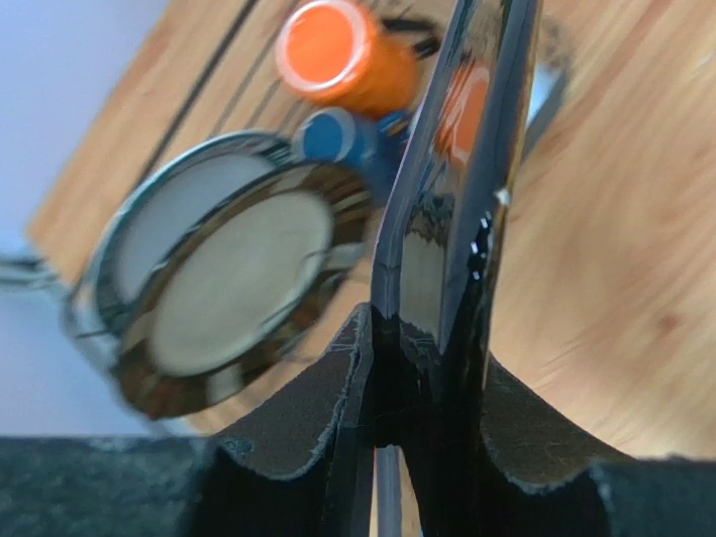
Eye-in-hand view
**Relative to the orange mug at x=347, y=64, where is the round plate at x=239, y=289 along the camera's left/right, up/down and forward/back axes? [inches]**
3.0 inches to the left, 6.5 inches down and 0.3 inches back.

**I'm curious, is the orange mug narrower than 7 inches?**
Yes.

